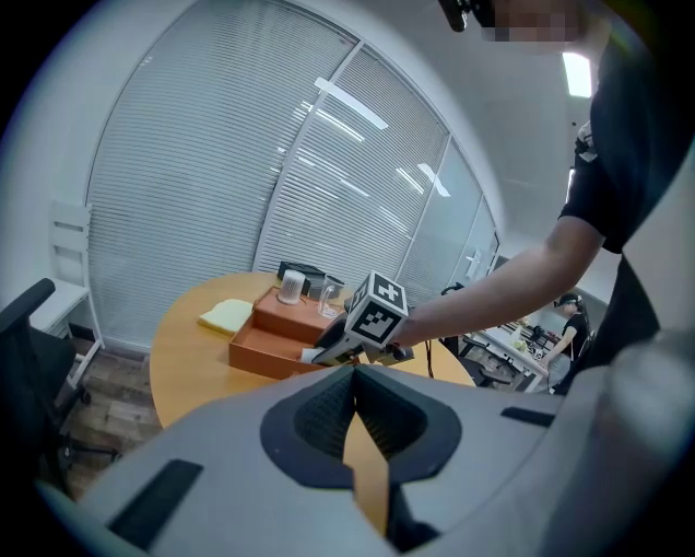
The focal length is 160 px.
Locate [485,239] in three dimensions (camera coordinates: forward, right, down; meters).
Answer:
(2.206, 2.276, -0.653)

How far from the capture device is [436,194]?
129.7 cm

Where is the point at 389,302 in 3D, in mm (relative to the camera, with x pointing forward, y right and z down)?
(211, 55, 32)

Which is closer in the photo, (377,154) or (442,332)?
(442,332)

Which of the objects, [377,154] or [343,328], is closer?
[343,328]

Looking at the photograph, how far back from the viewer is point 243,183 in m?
0.67

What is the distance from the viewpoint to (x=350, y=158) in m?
0.86

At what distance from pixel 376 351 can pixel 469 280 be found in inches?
114.96

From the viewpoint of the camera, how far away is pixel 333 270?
1113 millimetres

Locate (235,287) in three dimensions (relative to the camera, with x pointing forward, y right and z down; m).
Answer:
(0.517, -0.394, 0.031)

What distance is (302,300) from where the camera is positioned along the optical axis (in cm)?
45.5

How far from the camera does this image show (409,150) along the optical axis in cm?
101.4

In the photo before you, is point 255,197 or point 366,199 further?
point 366,199

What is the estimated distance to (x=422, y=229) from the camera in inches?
53.83

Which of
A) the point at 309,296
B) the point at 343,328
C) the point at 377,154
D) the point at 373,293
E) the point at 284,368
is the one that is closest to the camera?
the point at 373,293

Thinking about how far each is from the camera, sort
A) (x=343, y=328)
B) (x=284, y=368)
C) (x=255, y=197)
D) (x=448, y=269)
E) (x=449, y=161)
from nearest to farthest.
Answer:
(x=284, y=368), (x=343, y=328), (x=255, y=197), (x=449, y=161), (x=448, y=269)

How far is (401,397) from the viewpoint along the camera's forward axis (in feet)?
0.20

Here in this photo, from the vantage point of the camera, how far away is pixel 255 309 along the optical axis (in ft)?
1.09

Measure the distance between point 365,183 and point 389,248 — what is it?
53.2cm

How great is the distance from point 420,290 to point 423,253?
1.428ft

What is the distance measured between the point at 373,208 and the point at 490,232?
2.53 metres

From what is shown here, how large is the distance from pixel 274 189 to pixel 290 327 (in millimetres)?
738

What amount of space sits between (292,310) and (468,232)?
2.32 meters
